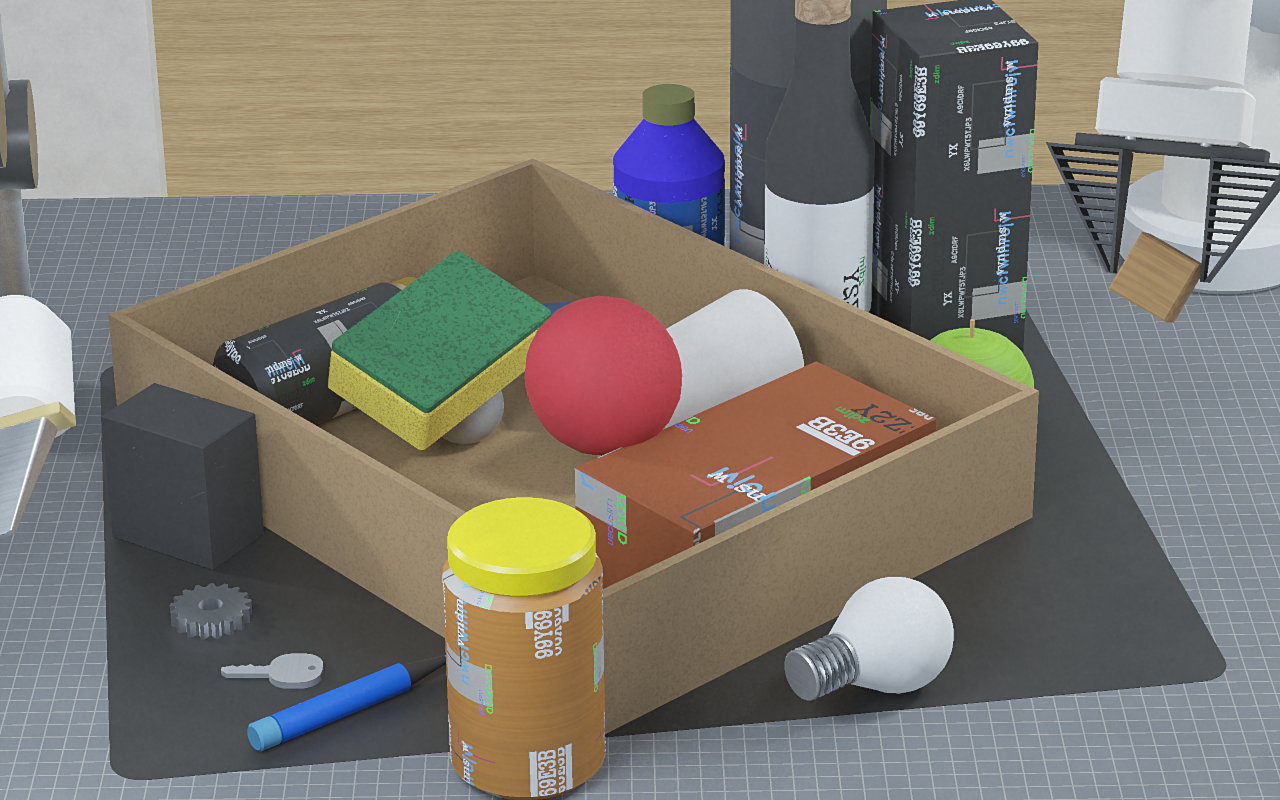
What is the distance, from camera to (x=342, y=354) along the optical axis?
5.810ft

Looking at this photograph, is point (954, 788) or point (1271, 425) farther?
point (1271, 425)

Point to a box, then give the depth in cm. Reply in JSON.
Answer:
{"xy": [952, 167], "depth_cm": 184.5}

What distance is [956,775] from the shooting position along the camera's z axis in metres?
1.561

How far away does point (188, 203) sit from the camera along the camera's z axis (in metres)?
2.124

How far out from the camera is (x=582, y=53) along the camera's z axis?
4388mm

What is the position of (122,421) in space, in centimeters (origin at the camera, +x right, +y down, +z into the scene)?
(-26.3, 1.1, 171.9)

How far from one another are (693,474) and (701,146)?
12.50 inches

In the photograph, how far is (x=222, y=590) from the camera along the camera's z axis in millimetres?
1695

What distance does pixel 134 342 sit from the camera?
1.808 m

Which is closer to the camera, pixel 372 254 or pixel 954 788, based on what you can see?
pixel 954 788

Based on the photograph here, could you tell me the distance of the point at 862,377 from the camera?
1825 mm

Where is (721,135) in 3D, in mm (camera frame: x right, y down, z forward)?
(100, -325, 4151)

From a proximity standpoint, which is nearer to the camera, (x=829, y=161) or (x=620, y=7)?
(x=829, y=161)

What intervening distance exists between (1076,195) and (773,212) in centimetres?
34.0

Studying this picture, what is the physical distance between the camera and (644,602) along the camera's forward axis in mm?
1579

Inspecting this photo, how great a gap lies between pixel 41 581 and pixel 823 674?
0.417 metres

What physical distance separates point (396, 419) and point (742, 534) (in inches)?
9.62
